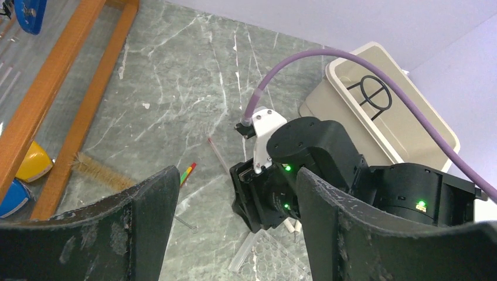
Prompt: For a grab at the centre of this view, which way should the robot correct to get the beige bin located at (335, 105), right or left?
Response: Right.

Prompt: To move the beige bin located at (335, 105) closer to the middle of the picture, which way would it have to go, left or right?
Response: Left.

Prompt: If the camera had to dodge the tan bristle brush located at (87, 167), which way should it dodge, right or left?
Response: Right.

